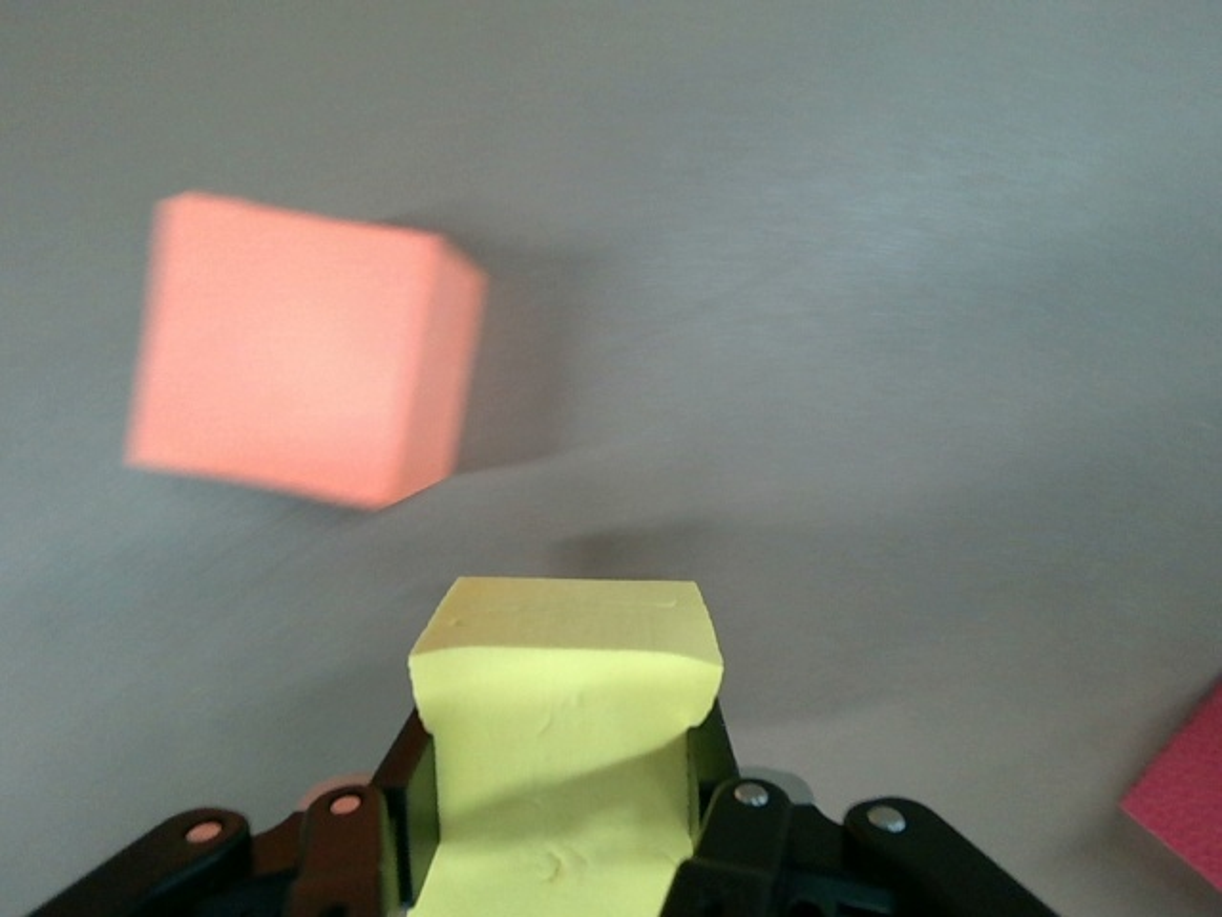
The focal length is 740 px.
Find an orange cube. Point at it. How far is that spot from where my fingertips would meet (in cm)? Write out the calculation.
Where the fingertips would meet: at (567, 730), depth: about 16.4 cm
Orange cube: at (296, 348), depth: about 16.2 cm
Forward = object depth - fingertip depth = 16.2 - 16.4 = -0.2 cm
Right of the fingertips: about -5.9 cm
Down from the fingertips: about -8.5 cm
Distance = sqrt(forward^2 + right^2 + down^2) = sqrt((-0.2)^2 + (-5.9)^2 + (-8.5)^2) = 10.3 cm
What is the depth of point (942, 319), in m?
0.222
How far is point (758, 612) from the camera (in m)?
0.230
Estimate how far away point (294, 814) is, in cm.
12.0
